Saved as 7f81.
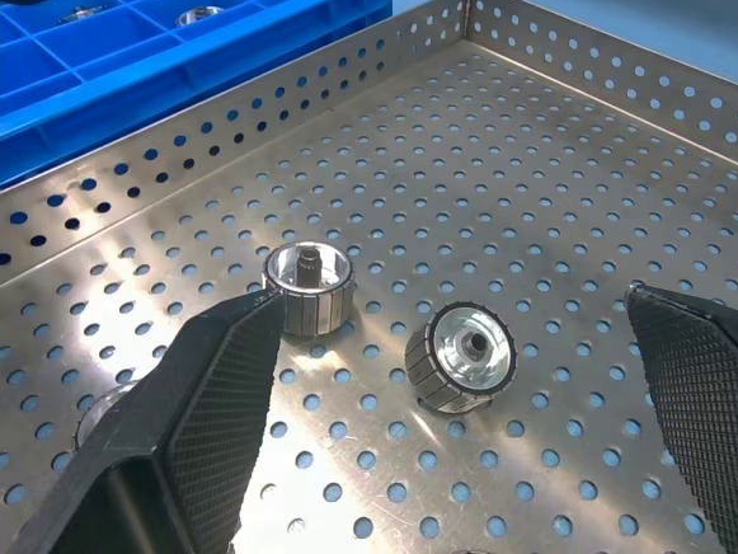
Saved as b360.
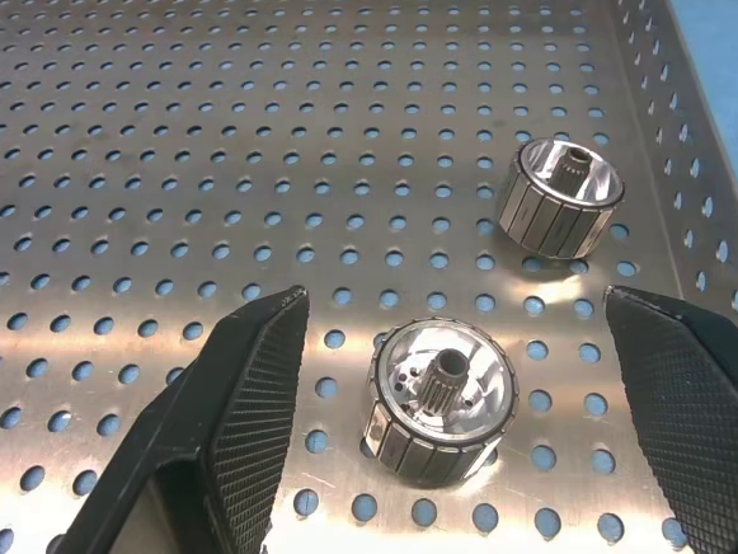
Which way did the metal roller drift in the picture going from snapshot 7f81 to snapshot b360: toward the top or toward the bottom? toward the top
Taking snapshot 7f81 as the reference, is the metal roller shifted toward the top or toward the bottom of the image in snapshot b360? toward the top
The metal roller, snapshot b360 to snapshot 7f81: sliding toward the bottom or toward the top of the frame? toward the bottom
